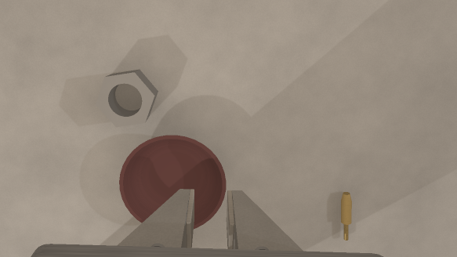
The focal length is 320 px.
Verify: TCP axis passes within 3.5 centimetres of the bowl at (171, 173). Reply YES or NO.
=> NO.
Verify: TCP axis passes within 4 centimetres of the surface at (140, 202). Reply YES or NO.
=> NO.
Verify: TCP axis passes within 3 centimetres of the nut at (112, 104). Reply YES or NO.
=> NO.
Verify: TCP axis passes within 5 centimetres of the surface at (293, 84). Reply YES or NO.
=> NO.
